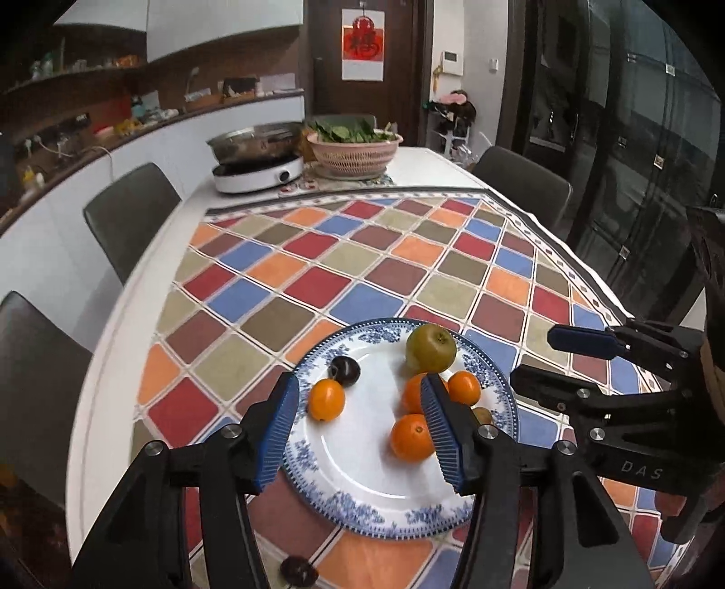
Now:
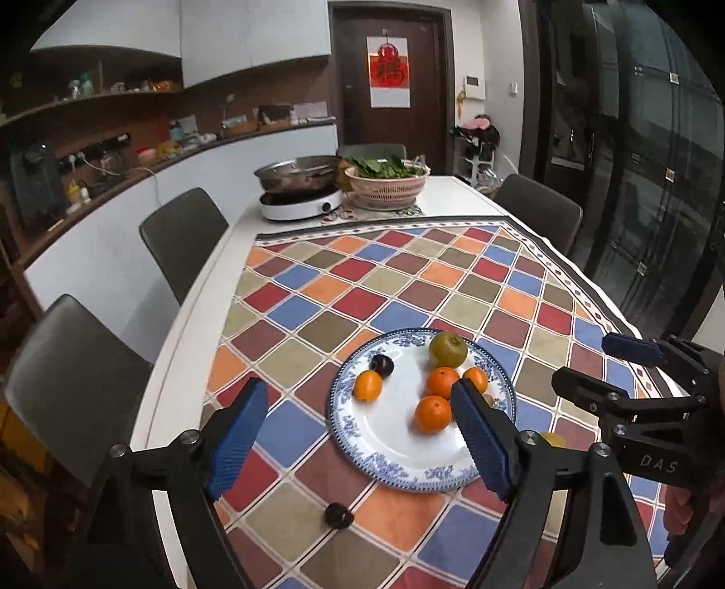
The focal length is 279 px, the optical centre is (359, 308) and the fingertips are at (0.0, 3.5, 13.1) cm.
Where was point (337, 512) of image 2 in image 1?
[294, 570]
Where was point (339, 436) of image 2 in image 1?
[291, 470]
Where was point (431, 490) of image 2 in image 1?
[415, 539]
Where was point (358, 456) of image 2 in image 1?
[316, 497]
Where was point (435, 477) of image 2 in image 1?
[419, 521]
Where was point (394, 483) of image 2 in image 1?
[367, 531]
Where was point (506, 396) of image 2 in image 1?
[505, 407]
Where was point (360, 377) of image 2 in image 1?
[316, 388]
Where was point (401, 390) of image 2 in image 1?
[370, 405]
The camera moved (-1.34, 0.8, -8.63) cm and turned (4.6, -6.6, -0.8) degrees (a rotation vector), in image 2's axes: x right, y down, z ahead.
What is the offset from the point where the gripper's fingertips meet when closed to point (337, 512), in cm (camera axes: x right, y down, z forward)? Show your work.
In image 1: (294, 570)
Lens distortion: too large to triangulate
Depth by eye ~ 19.8 cm
Right of the camera ~ -1.9 cm
Down from the camera ~ 18.0 cm
Offset = (right, down, depth) - fingertips = (-1.9, 18.0, 19.8) - (0.0, 3.5, 13.1) = (-1.9, 14.5, 6.7) cm
Between the fingers? no
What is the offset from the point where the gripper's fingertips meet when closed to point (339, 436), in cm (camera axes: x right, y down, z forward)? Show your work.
In image 1: (291, 470)
Lens distortion: too large to triangulate
Depth by eye ~ 26.7 cm
Right of the camera ~ -2.1 cm
Down from the camera ~ 13.4 cm
Offset = (right, down, depth) - fingertips = (-2.1, 13.4, 26.7) - (0.0, 3.5, 13.1) = (-2.1, 9.9, 13.6) cm
Between the fingers? no
